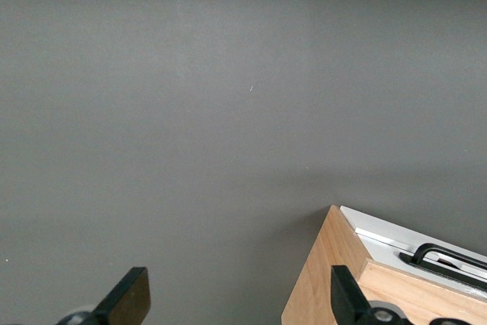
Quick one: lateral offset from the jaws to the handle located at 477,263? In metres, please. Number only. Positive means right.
0.311
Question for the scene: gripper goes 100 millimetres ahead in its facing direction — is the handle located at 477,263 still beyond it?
Yes.
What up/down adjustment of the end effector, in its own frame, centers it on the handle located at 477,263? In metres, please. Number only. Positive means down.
0.092
